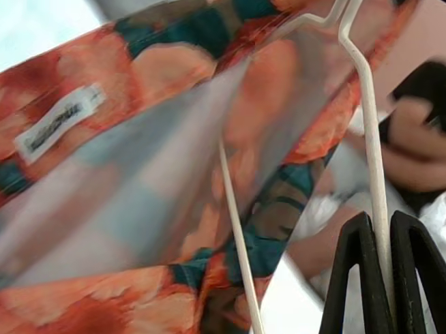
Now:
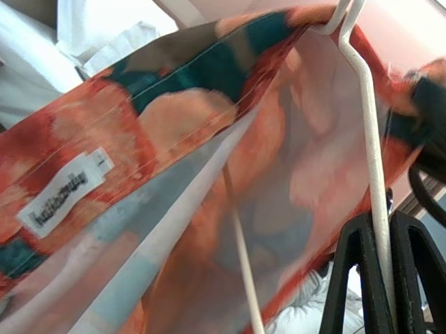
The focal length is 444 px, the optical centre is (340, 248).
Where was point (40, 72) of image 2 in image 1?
out of view
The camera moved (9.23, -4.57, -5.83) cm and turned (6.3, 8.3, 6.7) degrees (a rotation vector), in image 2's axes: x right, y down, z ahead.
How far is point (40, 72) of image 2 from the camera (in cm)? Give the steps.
In image 1: out of view, so can't triangulate
Depth ≈ 124.3 cm
